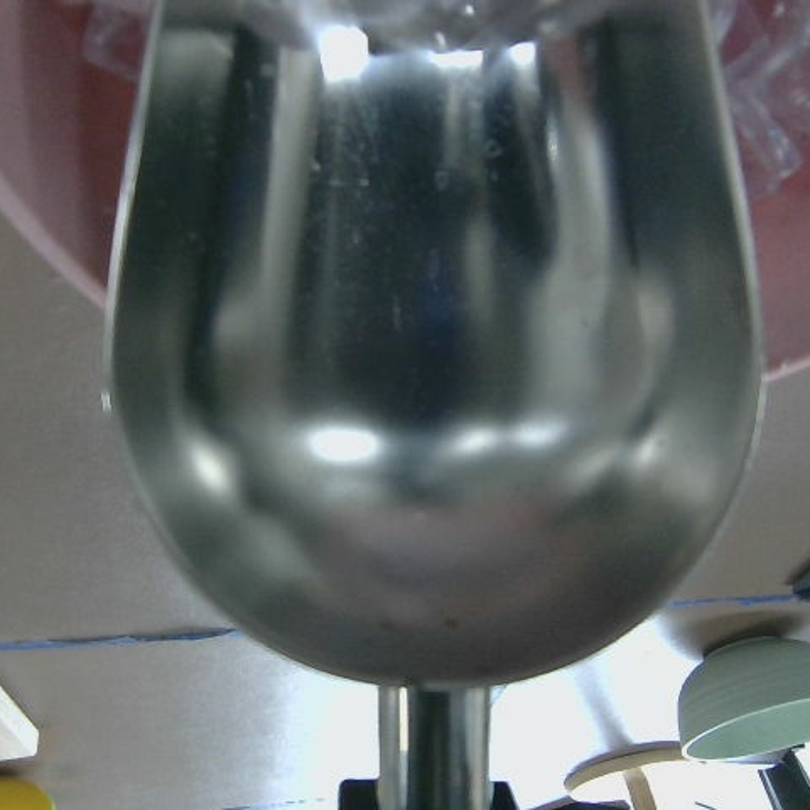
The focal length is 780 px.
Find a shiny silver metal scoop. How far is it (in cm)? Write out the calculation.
Position in the image: (437, 358)
Edges: (110, 344), (758, 344)
Span in pixels = 758 − 110 = 648 px
Real span ≈ 10.7 cm
Distance from the camera = focal length × real span ÷ span in pixels = 780 × 10.7 ÷ 648 = 12.9 cm
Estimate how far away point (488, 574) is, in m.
0.128
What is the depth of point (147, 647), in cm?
44.9
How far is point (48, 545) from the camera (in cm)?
35.4
